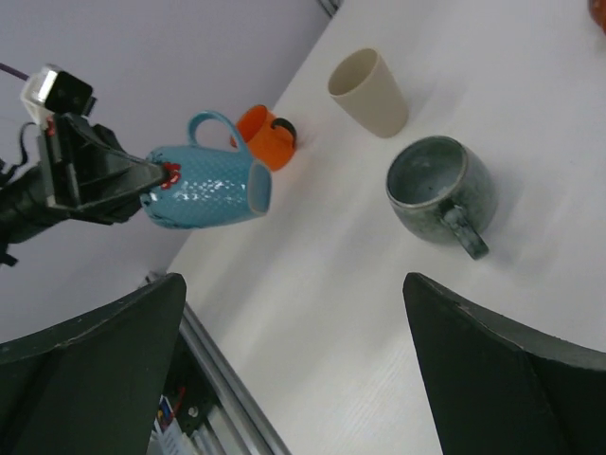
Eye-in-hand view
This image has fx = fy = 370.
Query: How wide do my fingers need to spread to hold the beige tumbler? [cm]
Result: 7.0 cm
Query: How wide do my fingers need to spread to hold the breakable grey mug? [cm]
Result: 10.8 cm
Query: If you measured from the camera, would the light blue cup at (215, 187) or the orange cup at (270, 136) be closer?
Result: The light blue cup
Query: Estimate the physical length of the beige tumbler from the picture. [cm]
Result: 11.7 cm
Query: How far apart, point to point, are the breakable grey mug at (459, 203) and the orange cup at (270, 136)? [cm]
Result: 37.1 cm
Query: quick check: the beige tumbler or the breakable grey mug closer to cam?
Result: The breakable grey mug
